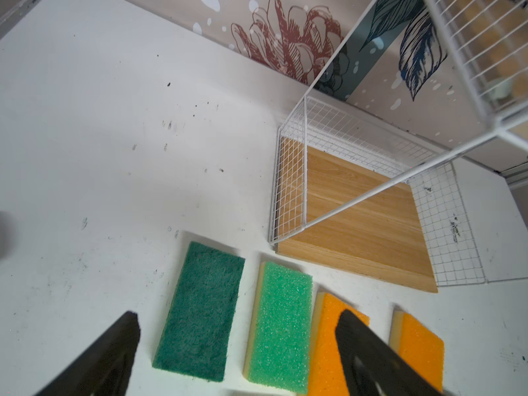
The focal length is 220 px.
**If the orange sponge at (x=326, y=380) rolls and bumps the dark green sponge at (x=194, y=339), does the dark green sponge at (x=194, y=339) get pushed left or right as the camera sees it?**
left

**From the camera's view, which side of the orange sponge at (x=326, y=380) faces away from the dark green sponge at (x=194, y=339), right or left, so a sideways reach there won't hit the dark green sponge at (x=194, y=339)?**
right

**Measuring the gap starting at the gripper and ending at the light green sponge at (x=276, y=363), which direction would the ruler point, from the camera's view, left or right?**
right

